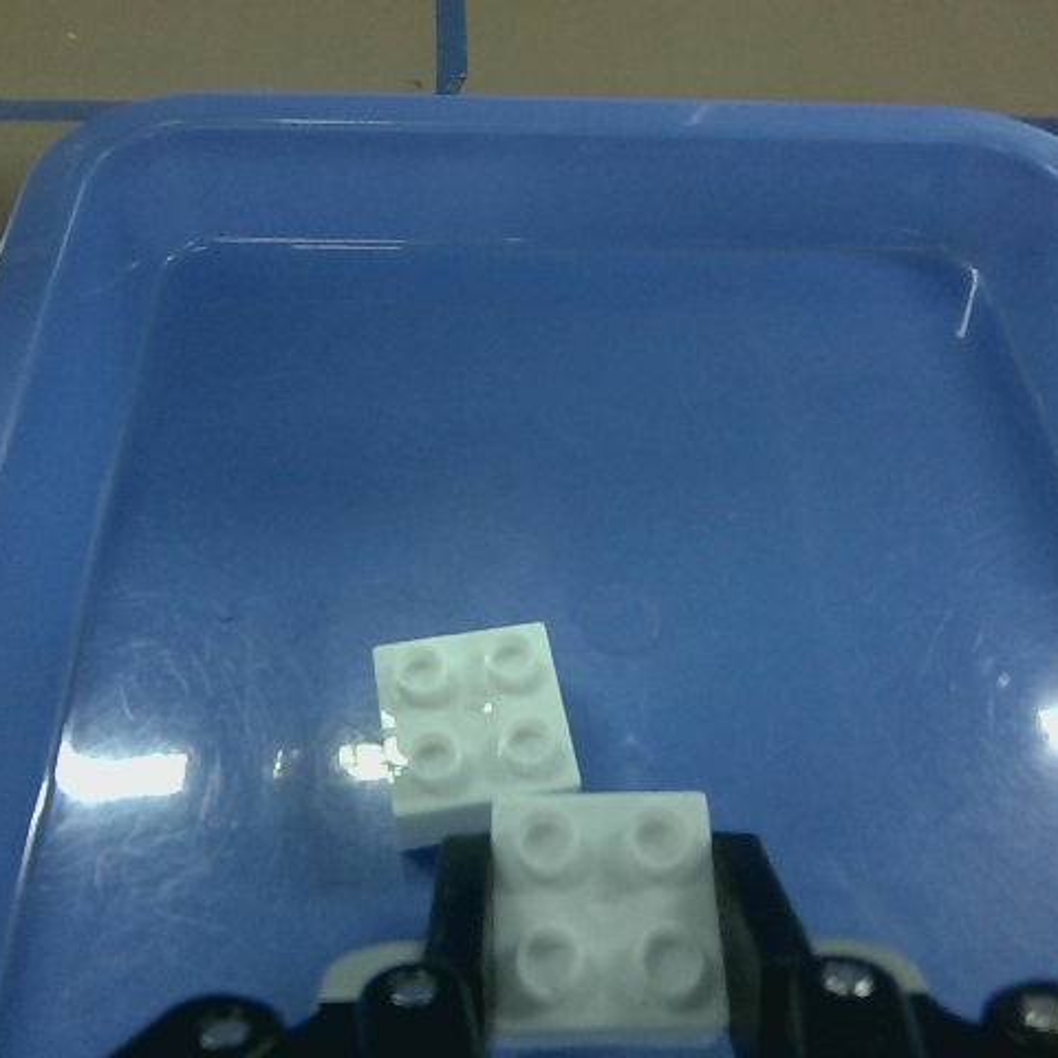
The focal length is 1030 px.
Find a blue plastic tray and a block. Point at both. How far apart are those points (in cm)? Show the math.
Blue plastic tray: at (821, 408), depth ~ 24.9 cm
Block: at (468, 704), depth ~ 18.1 cm
Gap in the image plane ~ 10.2 cm
Depth gap = 24.9 - 18.1 = 6.8 cm
Straight-line distance = sqrt(gap in the image plane**2 + depth gap**2) = sqrt(10.2**2 + 6.8**2) = 12.3 cm
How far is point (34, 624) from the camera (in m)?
0.201
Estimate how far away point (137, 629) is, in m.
0.208
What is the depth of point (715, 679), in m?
0.207
